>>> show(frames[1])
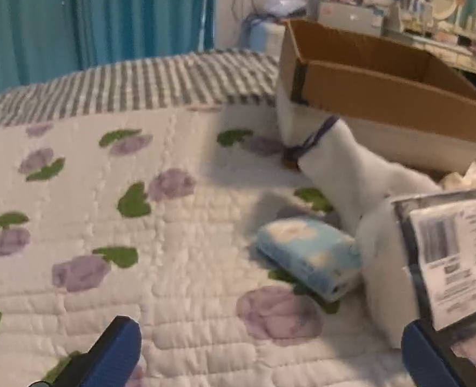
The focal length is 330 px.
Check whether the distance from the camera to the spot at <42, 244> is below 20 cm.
No.
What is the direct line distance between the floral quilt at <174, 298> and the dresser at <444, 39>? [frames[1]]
230.0 cm.
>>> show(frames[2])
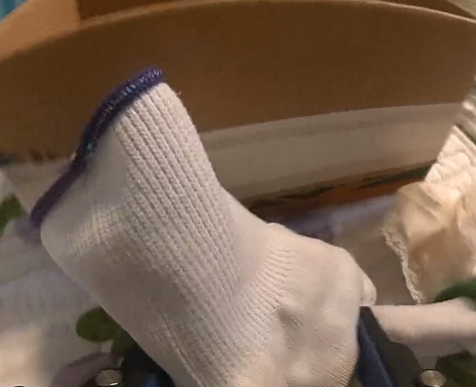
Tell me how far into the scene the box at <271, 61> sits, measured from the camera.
9.9 cm.
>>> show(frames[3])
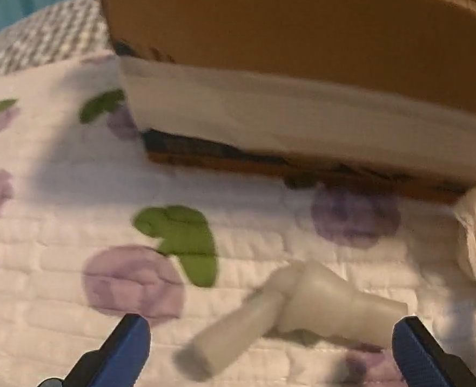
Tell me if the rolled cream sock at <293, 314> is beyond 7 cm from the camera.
Yes.
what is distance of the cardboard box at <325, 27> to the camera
9.6 cm.
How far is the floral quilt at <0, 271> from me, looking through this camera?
13.6 cm.
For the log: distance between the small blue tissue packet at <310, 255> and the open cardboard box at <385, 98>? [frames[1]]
15.9 cm.
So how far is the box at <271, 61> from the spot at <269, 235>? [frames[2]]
5.4 cm.
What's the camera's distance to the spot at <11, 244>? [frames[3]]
14.6 cm.
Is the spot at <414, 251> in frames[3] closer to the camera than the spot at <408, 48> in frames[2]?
No.
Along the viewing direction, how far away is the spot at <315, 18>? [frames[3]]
9.4 cm.
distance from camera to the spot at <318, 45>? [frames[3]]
10.1 cm.
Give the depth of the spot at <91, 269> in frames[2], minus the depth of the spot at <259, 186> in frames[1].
-23.1 cm.
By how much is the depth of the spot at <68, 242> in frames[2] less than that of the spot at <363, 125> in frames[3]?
5.9 cm.
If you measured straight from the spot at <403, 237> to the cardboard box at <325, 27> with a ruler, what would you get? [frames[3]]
10.7 cm.
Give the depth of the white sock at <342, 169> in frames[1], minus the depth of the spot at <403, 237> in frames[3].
8.0 cm.
